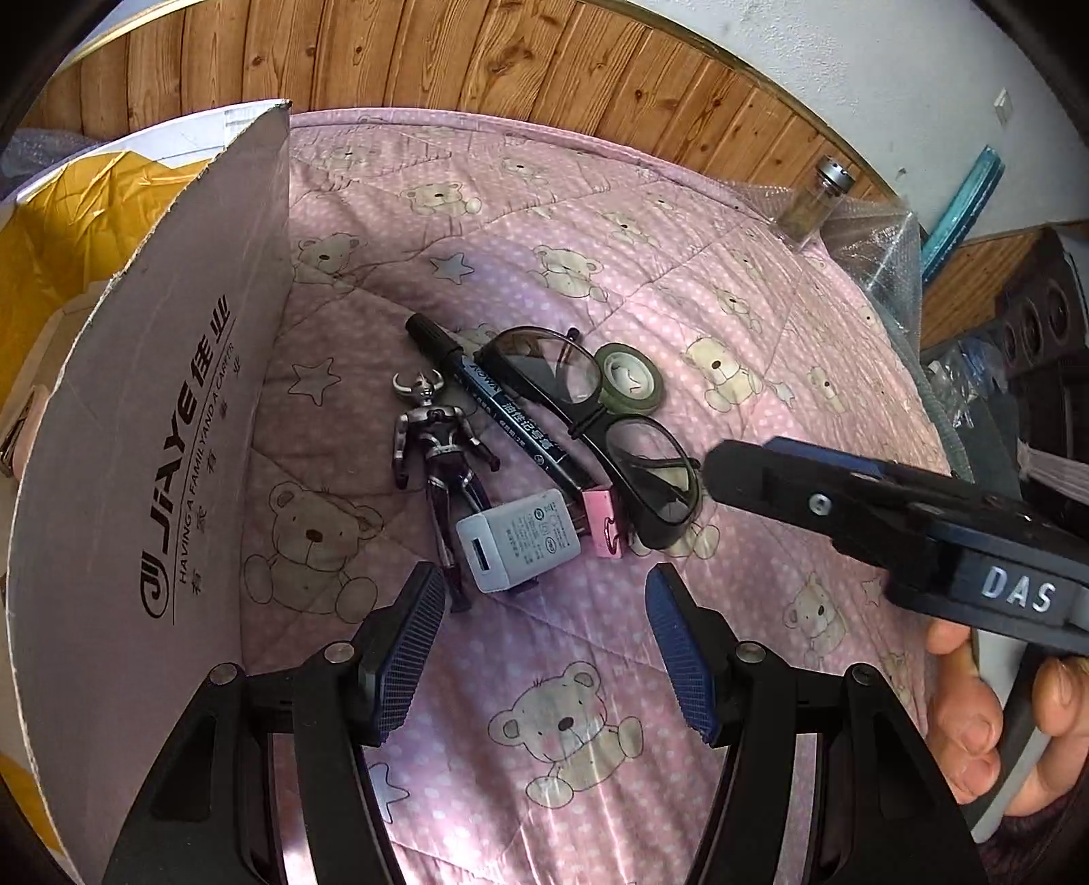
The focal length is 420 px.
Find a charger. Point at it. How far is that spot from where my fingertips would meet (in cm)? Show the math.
Where the fingertips would meet: at (543, 570), depth ≈ 13.1 cm
Charger: at (518, 540), depth ≈ 15.3 cm
Ahead = object depth - fingertip depth = 15.3 - 13.1 = 2.2 cm
Right of the fingertips ≈ -0.9 cm
Down from the fingertips ≈ -0.5 cm
Distance = sqrt(ahead^2 + right^2 + down^2) = sqrt(2.2^2 + (-0.9)^2 + (-0.5)^2) = 2.4 cm
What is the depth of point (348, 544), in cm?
15.8
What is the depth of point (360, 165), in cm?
28.7
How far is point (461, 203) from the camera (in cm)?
29.2
